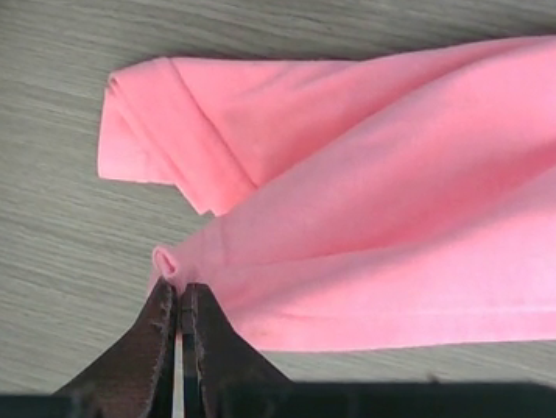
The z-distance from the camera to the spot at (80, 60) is 26.6 centimetres.
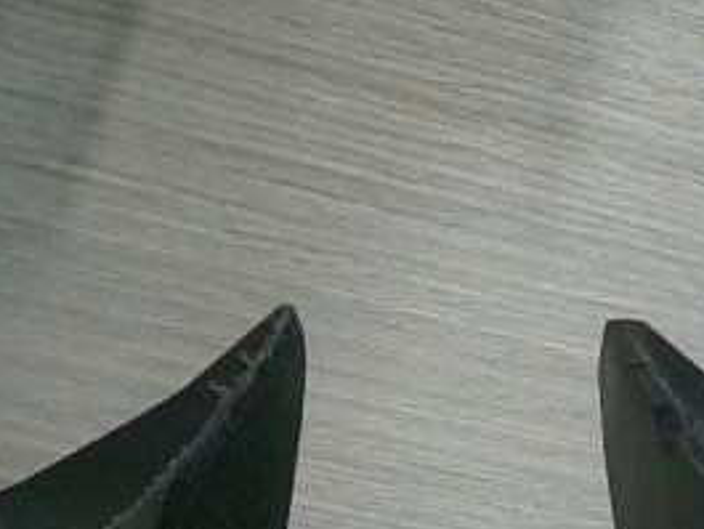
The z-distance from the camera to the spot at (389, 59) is 26.0 centimetres.
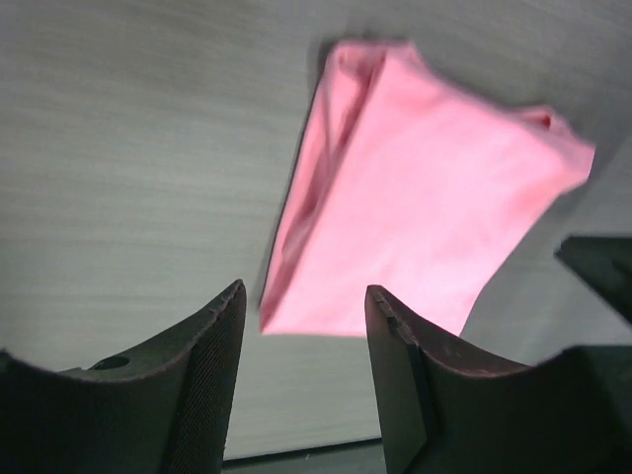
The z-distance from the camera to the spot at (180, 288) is 29.1 centimetres.
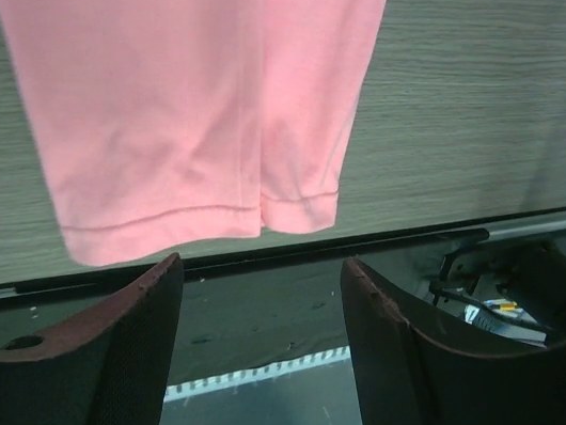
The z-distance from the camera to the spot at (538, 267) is 38.0 centimetres.
